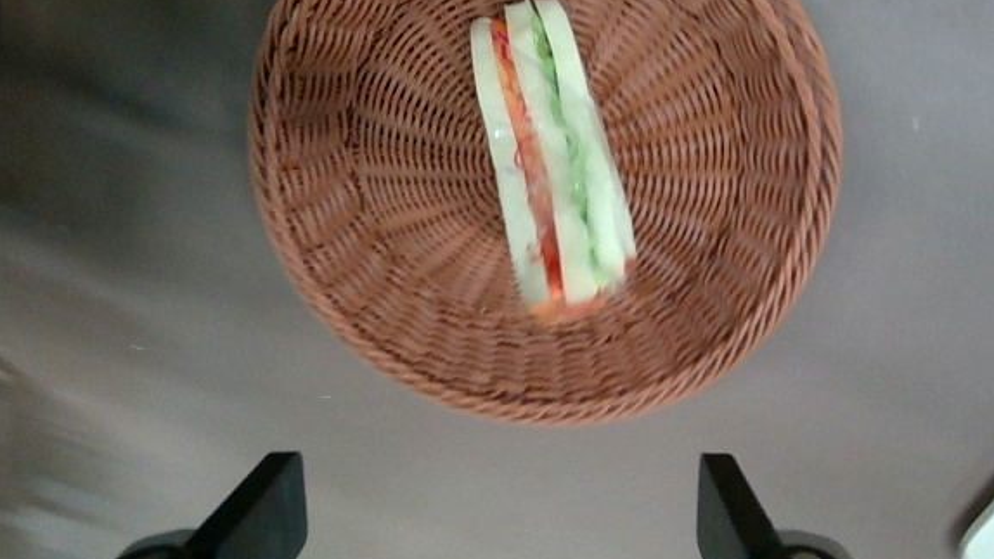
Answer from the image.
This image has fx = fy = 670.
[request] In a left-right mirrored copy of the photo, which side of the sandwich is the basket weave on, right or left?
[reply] right
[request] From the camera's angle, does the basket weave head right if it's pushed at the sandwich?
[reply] yes
